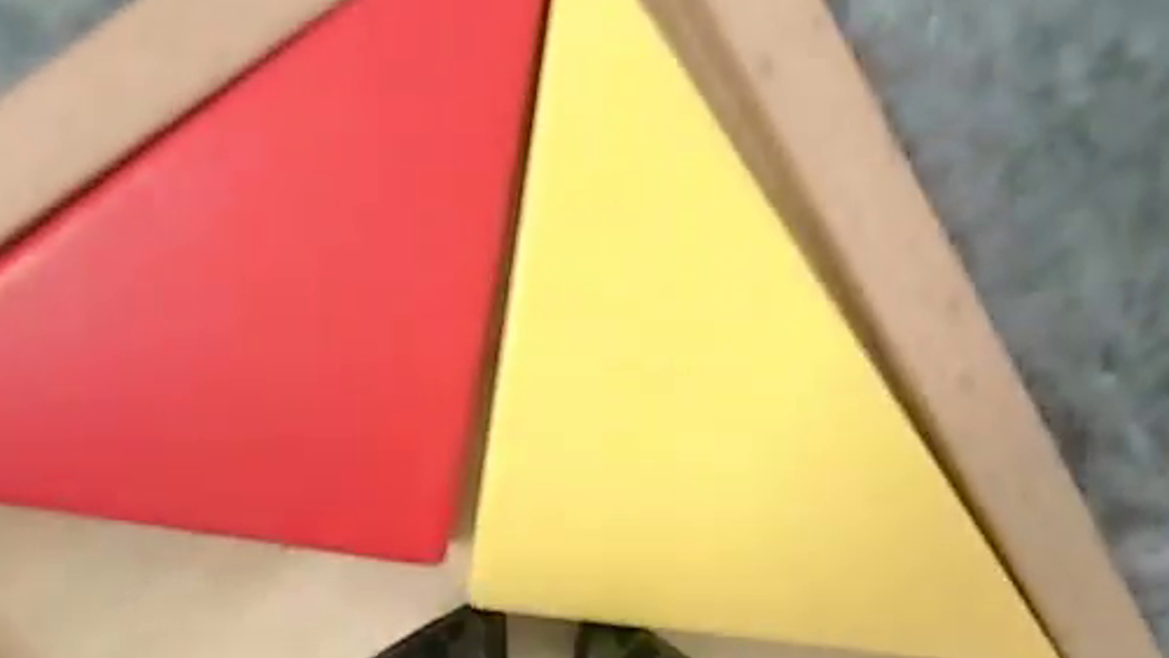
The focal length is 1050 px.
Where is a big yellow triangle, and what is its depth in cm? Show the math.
Position in the image: (703, 446)
Opposite edges: (476, 508), (825, 287)
Size in pixels = sqrt((825 - 476)^2 + (508 - 287)^2) = 413 px
Actual size: about 4.2 cm
Distance from the camera = focal length * actual size / size in pixels = 1050 * 4.2 / 413 = 10.7 cm
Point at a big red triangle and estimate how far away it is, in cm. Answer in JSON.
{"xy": [239, 332], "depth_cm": 10.2}
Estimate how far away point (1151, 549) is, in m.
0.129
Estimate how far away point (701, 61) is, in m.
0.108
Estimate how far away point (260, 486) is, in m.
0.106
